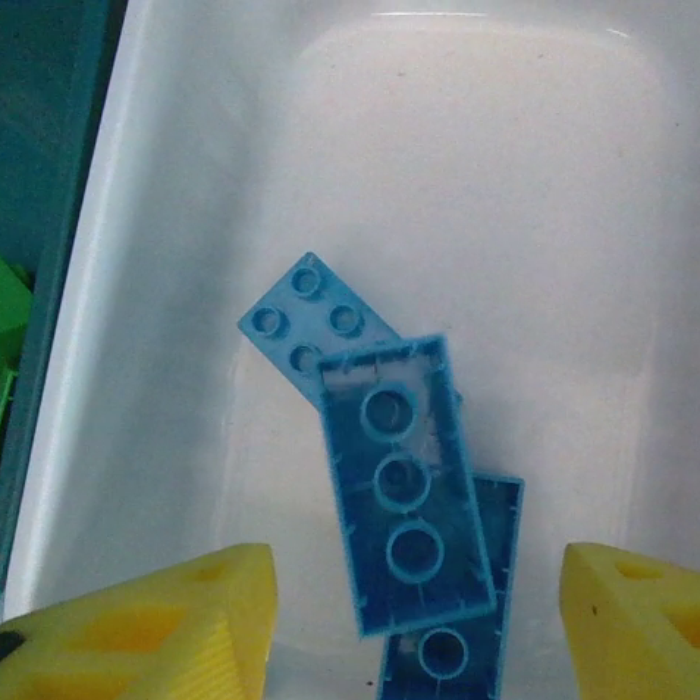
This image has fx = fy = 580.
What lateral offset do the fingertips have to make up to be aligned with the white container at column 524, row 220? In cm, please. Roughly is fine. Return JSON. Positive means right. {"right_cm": 4}
